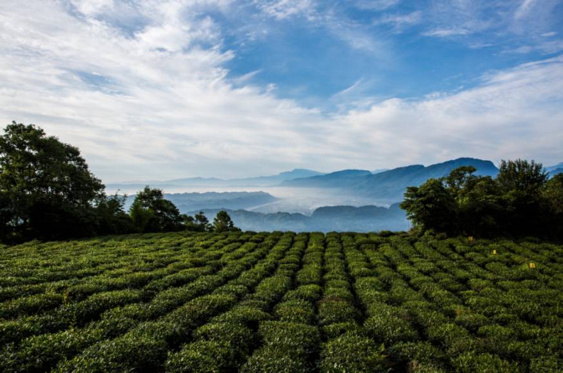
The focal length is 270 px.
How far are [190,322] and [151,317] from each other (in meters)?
1.95

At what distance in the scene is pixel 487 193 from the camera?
37375 millimetres

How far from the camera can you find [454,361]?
32.1 ft

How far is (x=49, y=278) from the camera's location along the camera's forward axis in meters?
15.8

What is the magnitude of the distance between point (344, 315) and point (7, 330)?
13.5 m

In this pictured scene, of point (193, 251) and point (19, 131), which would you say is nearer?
point (193, 251)

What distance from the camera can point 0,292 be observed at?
12.6 m

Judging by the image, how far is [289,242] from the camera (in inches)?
1379

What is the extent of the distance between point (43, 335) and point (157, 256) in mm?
14905

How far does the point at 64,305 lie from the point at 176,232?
2988 cm

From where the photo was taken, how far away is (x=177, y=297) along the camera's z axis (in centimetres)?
1490

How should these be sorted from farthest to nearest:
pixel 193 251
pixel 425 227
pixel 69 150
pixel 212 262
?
pixel 69 150
pixel 425 227
pixel 193 251
pixel 212 262

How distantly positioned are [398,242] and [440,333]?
2229 centimetres

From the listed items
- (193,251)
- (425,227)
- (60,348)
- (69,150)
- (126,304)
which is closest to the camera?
(60,348)

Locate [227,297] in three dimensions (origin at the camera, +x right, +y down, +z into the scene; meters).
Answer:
(-3.09, 6.31, 15.24)

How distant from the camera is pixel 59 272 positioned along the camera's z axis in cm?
1705

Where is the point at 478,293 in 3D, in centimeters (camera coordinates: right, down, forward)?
(1229, 669, 1666)

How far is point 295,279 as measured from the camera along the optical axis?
810 inches

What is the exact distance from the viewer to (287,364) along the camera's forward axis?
9117 mm

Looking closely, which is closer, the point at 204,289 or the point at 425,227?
the point at 204,289

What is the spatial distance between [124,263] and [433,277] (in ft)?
77.6

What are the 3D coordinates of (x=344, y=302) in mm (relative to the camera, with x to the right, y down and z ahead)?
(3538, 6517, 14969)

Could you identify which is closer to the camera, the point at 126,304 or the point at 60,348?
the point at 60,348
